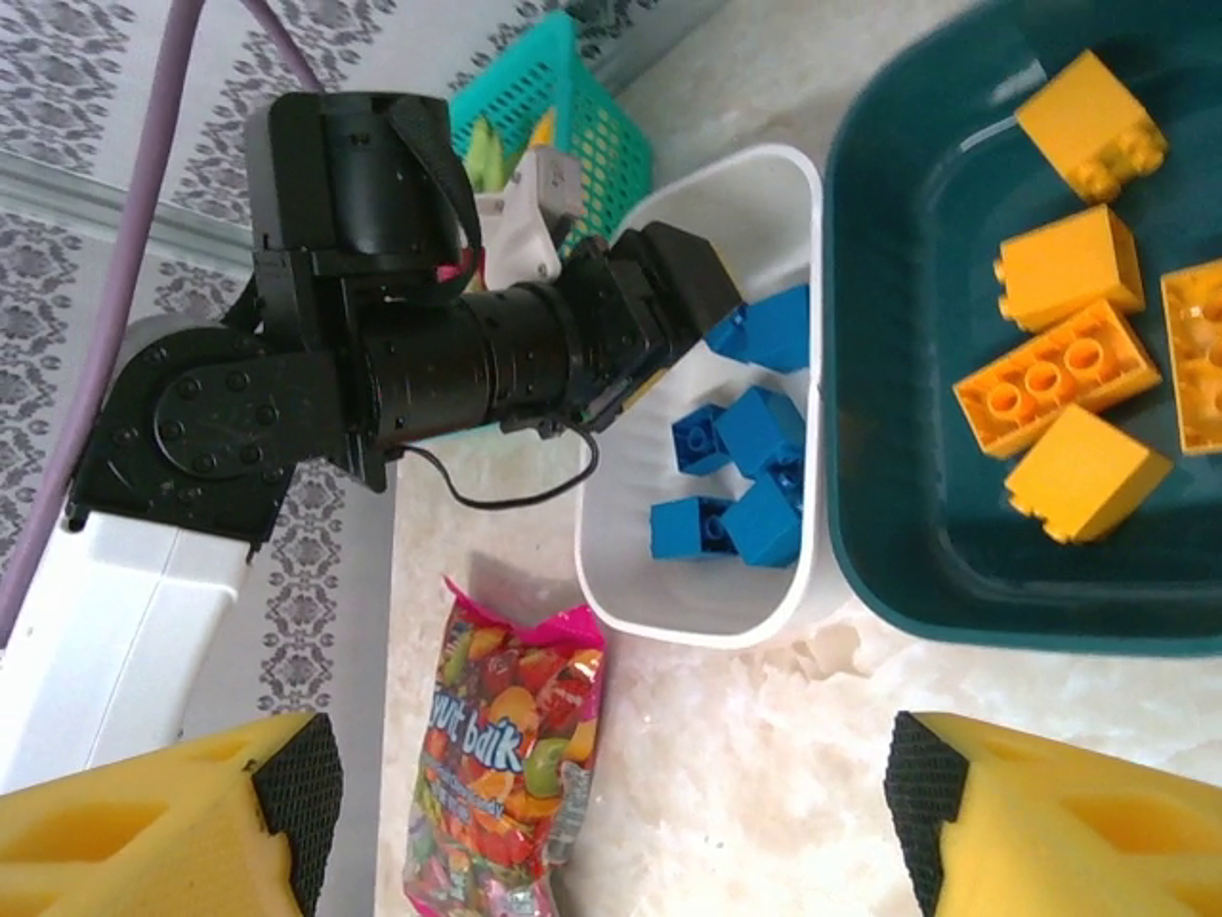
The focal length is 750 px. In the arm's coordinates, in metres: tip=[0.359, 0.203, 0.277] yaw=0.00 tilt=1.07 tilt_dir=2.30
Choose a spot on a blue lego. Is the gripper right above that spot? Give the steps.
Blue lego: pixel (684, 526)
Where the gripper would land: (1209, 692)
Gap right in the image ≈ -0.214 m
Gap up in the image ≈ 0.086 m
Image right, in the arm's axes = (cos(yaw), sin(yaw)) = (cos(0.00), sin(0.00)) = (1.000, 0.000)
Image up, in the arm's axes = (-sin(yaw), cos(yaw)) = (0.000, 1.000)
Move = gap right × image right + gap up × image up = -0.214 × (1.000, 0.000) + 0.086 × (0.000, 1.000) = (-0.214, 0.086) m
New position = tip + move = (0.359, 0.203) + (-0.214, 0.086) = (0.145, 0.289) m
Length of the move = √((-0.214)² + 0.086²) = 0.231 m
Lined up (within 0.02 m)? 0.231 ≥ 0.02, so no
